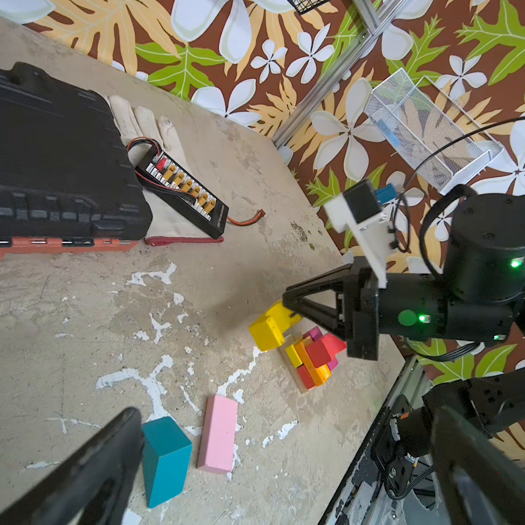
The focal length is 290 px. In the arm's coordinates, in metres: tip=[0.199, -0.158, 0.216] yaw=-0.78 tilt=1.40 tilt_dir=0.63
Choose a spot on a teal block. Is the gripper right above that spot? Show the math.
Teal block: at (165, 458)
Going straight down, the gripper lands: below the picture
Offset right in the picture ≈ 0.041 m
Offset up in the picture ≈ 0.044 m
Picture right, in the arm's axes = (cos(yaw), sin(yaw)) = (cos(-0.78), sin(-0.78)) = (0.711, -0.703)
Picture up, in the arm's axes = (-sin(yaw), cos(yaw)) = (0.703, 0.711)
Move = offset right × picture right + offset up × picture up = 0.041 × (0.711, -0.703) + 0.044 × (0.703, 0.711) = (0.060, 0.002) m
Goal = tip + move = (0.199, -0.158) + (0.060, 0.002) = (0.259, -0.156) m
Distance to move = √(0.060² + 0.002²) = 0.060 m
Lined up (within 0.02 m)? 0.060 ≥ 0.02, so no
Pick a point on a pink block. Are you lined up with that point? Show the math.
Pink block: at (218, 434)
Going straight down, the gripper lands: below the picture
Offset right in the picture ≈ 0.091 m
Offset up in the picture ≈ 0.076 m
Picture right, in the arm's axes = (cos(yaw), sin(yaw)) = (cos(-0.78), sin(-0.78)) = (0.711, -0.703)
Picture up, in the arm's axes = (-sin(yaw), cos(yaw)) = (0.703, 0.711)
Move = offset right × picture right + offset up × picture up = 0.091 × (0.711, -0.703) + 0.076 × (0.703, 0.711) = (0.118, -0.010) m
Goal = tip + move = (0.199, -0.158) + (0.118, -0.010) = (0.317, -0.168) m
Distance to move = √(0.118² + (-0.010)²) = 0.118 m
Lined up (within 0.02 m)? 0.118 ≥ 0.02, so no
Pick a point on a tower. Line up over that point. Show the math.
Tower: at (312, 359)
Going straight down, the gripper lands: below the picture
Offset right in the picture ≈ 0.198 m
Offset up in the picture ≈ 0.182 m
Picture right, in the arm's axes = (cos(yaw), sin(yaw)) = (cos(-0.78), sin(-0.78)) = (0.711, -0.703)
Picture up, in the arm's axes = (-sin(yaw), cos(yaw)) = (0.703, 0.711)
Move = offset right × picture right + offset up × picture up = 0.198 × (0.711, -0.703) + 0.182 × (0.703, 0.711) = (0.269, -0.010) m
Goal = tip + move = (0.199, -0.158) + (0.269, -0.010) = (0.468, -0.168) m
Distance to move = √(0.269² + (-0.010)²) = 0.269 m
Lined up to begin with (within 0.02 m)? 0.269 ≥ 0.02, so no
